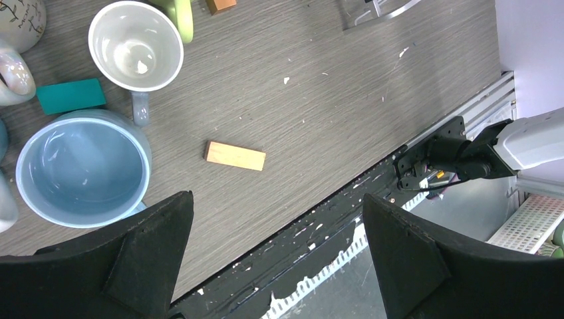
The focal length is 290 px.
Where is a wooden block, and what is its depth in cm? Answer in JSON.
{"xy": [226, 154], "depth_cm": 35.4}
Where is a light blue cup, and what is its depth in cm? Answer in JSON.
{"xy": [83, 167], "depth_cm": 29.2}
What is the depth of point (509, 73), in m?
0.65
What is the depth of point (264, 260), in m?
0.42
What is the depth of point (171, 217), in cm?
11.9
